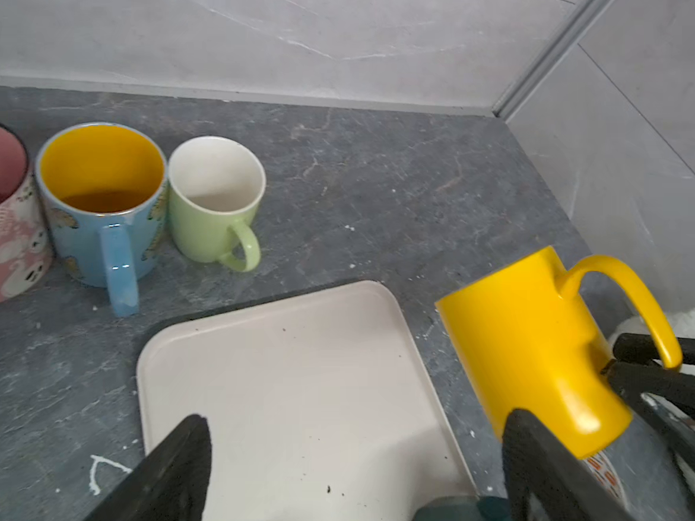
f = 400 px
Nudging the yellow mug seen at (531, 346) sideways with fingers on its left side in the camera's view: toward the gripper or away from the gripper?
A) toward the gripper B) away from the gripper
Answer: B
Suppose the image is a map with north at the bottom. Is the pale green mug seen at (214, 168) north of the yellow mug seen at (531, 346)?
A) no B) yes
Answer: A
Someone told to hand over the left one of the pale green mug seen at (214, 168) and the yellow mug seen at (531, 346), as seen in this photo, gives the pale green mug seen at (214, 168). Was that wrong?
A) no B) yes
Answer: A
Poking the pale green mug seen at (214, 168) so it moves toward the image's vertical centre line: right or left side?
A) right B) left
Answer: B
With view-space z negative in front of the camera, would the pale green mug seen at (214, 168) or the yellow mug seen at (531, 346) have a z of greater magnitude? Pick the yellow mug seen at (531, 346) or the pale green mug seen at (214, 168).
A) the yellow mug B) the pale green mug
Answer: B
